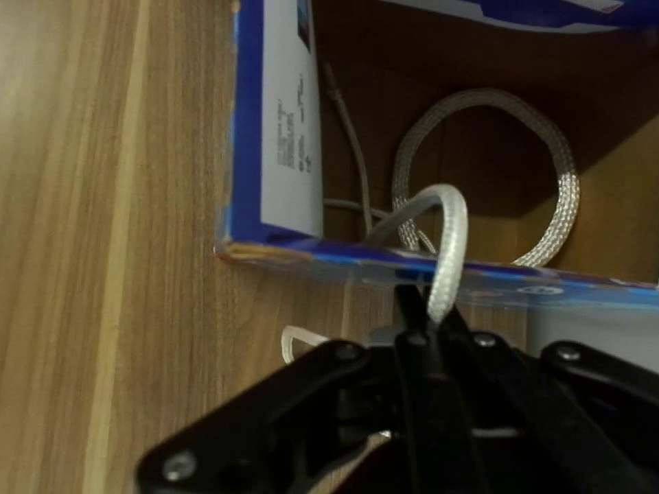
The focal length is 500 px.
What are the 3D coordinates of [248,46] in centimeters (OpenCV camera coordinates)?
(-2.1, -5.3, 13.2)

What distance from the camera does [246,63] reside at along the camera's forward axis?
13.2cm

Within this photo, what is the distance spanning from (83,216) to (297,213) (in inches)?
9.30

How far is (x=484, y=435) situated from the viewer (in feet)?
0.320

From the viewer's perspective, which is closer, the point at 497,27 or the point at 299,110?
the point at 299,110

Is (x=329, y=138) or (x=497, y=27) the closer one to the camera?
(x=497, y=27)

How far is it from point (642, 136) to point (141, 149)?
1.045 feet

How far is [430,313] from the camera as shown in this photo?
0.146 m

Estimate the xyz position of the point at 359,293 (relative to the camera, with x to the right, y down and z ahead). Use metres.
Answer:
(0.023, 0.036, 0.380)

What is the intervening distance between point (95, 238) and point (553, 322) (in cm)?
35.2

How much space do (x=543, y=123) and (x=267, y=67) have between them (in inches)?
12.06

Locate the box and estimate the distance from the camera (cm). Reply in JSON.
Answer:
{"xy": [247, 165], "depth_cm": 13.0}

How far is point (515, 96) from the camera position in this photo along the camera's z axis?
392 millimetres

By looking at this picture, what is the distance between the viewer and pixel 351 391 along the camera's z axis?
0.381ft

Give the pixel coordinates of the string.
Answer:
(450, 254)

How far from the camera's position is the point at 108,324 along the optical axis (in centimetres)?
33.2

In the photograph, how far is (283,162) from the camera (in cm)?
14.5

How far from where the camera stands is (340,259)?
5.26 inches

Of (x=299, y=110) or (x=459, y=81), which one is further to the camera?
(x=459, y=81)
